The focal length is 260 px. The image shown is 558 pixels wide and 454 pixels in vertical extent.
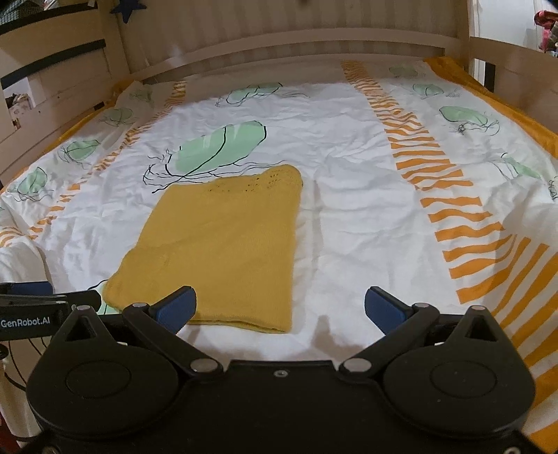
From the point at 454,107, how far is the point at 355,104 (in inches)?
11.26

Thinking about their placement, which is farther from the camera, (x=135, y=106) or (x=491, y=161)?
(x=135, y=106)

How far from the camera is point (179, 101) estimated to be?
1054 millimetres

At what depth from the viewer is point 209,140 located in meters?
0.587

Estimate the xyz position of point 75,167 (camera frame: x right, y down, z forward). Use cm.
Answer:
(-70.8, -21.4, 66.5)

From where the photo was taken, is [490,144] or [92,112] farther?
[92,112]

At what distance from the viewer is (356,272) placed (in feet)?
0.767

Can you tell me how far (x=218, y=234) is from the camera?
27.0cm

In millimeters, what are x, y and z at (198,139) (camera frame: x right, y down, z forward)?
(-213, -229, 607)

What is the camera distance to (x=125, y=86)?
1095 mm

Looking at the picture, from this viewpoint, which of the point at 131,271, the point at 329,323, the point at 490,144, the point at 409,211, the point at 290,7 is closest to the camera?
the point at 329,323

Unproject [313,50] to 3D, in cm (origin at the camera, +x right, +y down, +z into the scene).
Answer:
(14.8, -88.8, 106.2)

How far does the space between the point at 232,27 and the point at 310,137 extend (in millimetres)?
1044

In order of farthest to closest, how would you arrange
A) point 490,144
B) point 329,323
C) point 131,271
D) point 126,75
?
point 126,75 → point 490,144 → point 131,271 → point 329,323

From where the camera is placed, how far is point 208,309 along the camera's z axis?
0.210 m

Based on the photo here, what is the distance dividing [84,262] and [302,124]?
1.674 feet

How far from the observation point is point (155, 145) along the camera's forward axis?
2.184 ft

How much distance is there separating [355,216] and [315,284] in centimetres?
10.9

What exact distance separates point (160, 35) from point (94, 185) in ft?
3.746

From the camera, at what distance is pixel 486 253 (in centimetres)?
20.8

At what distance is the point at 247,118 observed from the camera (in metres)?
0.666

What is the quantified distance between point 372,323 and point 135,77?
169.1cm

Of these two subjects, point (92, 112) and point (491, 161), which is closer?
point (491, 161)
